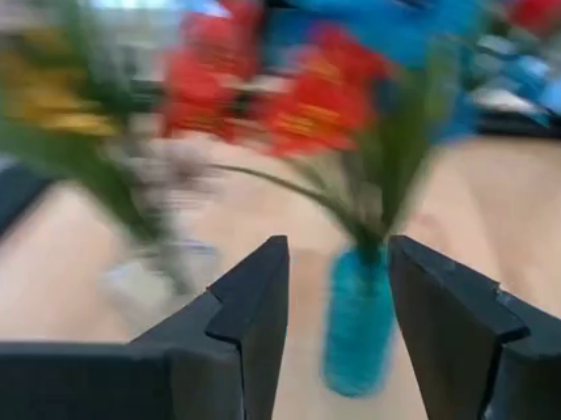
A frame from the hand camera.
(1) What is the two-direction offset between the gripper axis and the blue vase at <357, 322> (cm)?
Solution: Right 2.7 cm / down 12.4 cm.
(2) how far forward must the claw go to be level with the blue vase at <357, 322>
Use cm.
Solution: About 13.7 cm.
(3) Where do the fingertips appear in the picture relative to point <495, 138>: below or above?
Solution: Below.
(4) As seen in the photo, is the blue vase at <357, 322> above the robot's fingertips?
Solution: No.
